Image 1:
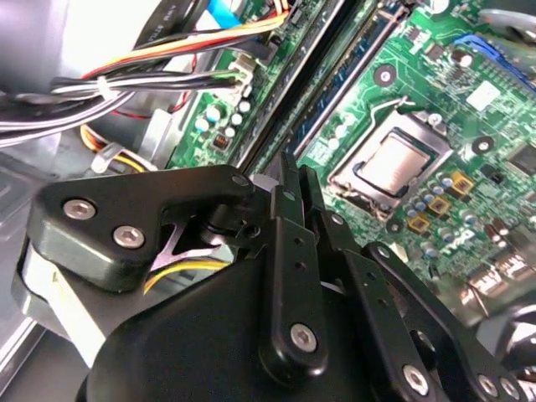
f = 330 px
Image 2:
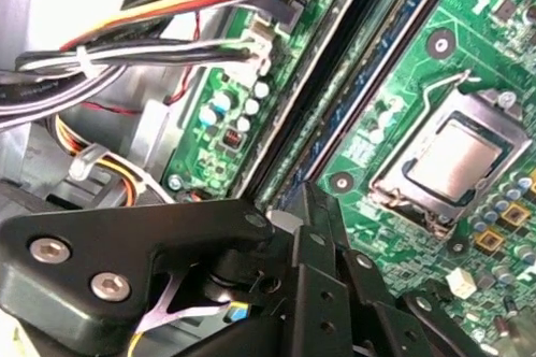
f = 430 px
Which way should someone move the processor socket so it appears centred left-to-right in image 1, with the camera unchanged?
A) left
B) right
A
